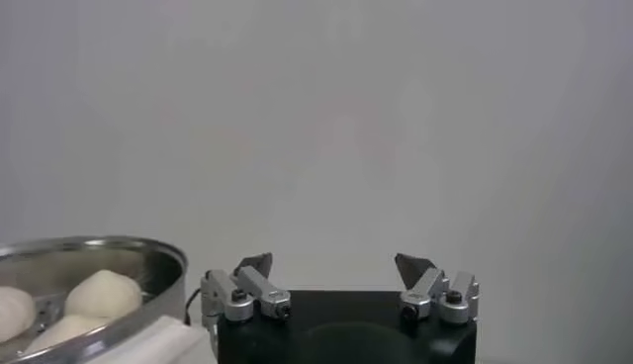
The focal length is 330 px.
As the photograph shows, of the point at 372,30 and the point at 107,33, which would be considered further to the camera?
the point at 107,33

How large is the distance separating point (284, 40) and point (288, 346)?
51.6 centimetres

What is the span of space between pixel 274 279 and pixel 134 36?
51.2 cm

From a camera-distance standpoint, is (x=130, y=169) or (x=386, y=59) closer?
(x=386, y=59)

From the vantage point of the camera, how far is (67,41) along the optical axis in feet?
2.036

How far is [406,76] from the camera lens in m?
0.502

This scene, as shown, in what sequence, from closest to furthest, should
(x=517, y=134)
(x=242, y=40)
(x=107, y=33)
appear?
(x=517, y=134) → (x=242, y=40) → (x=107, y=33)

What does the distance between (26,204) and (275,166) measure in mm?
562

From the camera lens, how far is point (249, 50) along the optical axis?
0.555m

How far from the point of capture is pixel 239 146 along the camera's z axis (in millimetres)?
579

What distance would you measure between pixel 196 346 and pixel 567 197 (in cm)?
52.0

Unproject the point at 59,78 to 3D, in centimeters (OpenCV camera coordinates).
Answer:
(-50.8, -20.9, 63.5)

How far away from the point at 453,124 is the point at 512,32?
148mm

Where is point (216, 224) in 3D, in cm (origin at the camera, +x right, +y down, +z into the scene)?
(-19.3, 7.1, 60.6)

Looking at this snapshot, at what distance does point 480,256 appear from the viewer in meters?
0.513

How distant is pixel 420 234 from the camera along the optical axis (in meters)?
0.529

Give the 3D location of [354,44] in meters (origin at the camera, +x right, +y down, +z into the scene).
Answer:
(0.054, -0.223, 0.515)

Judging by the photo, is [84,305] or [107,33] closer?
[84,305]

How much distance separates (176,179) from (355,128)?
0.346 metres

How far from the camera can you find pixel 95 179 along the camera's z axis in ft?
2.126

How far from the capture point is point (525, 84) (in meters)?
0.467

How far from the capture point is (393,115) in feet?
1.686

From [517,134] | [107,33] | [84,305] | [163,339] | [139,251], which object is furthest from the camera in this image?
[107,33]
